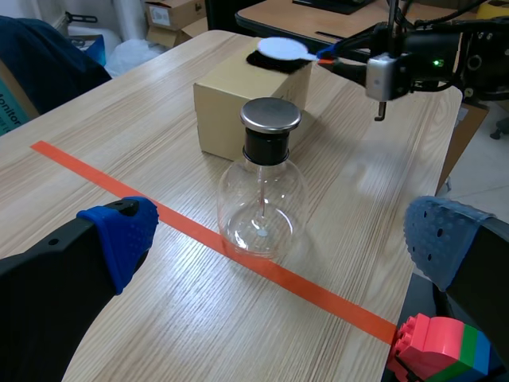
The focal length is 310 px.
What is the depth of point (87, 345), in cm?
27.2
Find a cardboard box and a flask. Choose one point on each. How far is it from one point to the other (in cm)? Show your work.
Cardboard box: at (234, 83), depth ≈ 37.5 cm
Flask: at (262, 192), depth ≈ 28.6 cm
Difference across the image ≈ 13.7 cm
Depth difference = 37.5 − 28.6 = 8.9 cm
Total distance = √(difference across the image² + depth difference²) = √(13.7² + 8.9²) = 16.3 cm
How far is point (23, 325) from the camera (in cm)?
6.2
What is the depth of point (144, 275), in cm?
31.8
